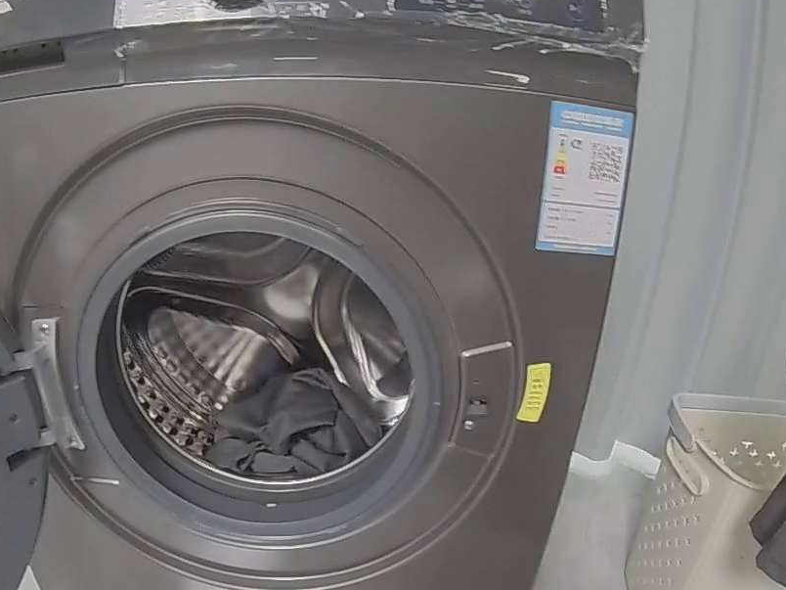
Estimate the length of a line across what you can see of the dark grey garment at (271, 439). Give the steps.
True size ≈ 18.8 cm
Edge pixels: (219, 466), (359, 396)
Apparent size = sqrt((359 - 219)^2 + (466 - 396)^2) = 157 px
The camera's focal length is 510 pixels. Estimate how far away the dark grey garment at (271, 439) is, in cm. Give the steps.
Depth = focal length * true size / apparent size = 510 * 18.8 / 157 = 61.1 cm
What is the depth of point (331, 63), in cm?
31.7
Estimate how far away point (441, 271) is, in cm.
39.0
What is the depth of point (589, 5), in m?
0.29
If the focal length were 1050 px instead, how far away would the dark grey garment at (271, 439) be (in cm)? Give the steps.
Depth = focal length * true size / apparent size = 1050 * 18.8 / 157 = 125.7 cm
